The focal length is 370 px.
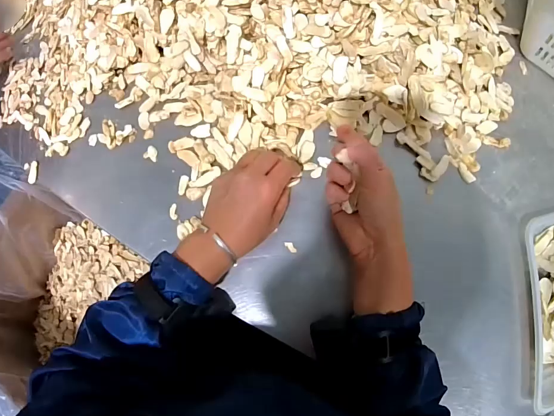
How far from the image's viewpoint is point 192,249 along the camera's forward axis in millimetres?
369

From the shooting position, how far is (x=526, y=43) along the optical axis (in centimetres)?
45.4

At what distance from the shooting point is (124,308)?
0.34 m

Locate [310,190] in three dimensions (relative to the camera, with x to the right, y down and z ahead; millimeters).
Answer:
(42, -21, 457)

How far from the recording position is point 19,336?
766mm

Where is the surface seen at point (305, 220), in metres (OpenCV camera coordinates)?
(0.036, 0.016, 0.453)

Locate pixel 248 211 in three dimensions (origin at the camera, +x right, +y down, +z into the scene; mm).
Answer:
(-29, 3, 368)

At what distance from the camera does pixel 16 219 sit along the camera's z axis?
663 mm

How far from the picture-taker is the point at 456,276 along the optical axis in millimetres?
411

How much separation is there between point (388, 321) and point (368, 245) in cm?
7.9

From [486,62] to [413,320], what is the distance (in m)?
0.36

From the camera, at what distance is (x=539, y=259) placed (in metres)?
0.39

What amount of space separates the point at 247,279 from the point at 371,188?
0.611 feet

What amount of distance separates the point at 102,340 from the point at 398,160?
0.41 meters

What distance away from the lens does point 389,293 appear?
351 millimetres

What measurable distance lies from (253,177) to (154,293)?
0.16 m

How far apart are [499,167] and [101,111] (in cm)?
60.0

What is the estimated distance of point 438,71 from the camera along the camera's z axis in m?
0.42
